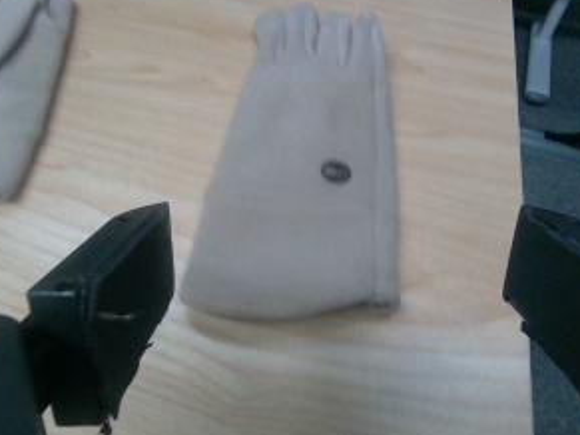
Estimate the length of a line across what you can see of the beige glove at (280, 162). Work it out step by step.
Real size ≈ 8.6 cm
Endpoints: (220, 162), (393, 162)
Apparent size = 393 − 220 = 173 px
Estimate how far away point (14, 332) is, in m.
0.06
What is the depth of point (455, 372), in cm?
16.0
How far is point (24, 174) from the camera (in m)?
0.21
